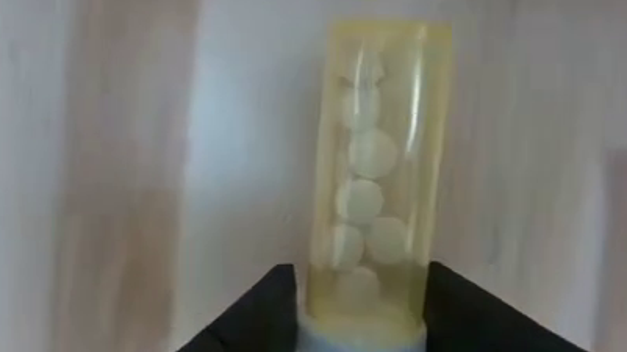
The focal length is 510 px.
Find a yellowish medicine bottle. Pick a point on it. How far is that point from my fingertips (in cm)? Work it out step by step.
Where the fingertips would meet: pixel (353, 289), depth ≈ 11.0 cm
Yellowish medicine bottle: pixel (379, 182), depth ≈ 9.4 cm
Forward = object depth − fingertip depth = 9.4 − 11.0 = -1.6 cm
Right of the fingertips ≈ 0.3 cm
Down from the fingertips ≈ -2.2 cm
Straight-line distance = √(forward² + right² + down²) = √((-1.6)² + 0.3² + (-2.2)²) = 2.7 cm
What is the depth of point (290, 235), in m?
0.111
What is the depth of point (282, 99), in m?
0.107
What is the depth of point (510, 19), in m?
0.104
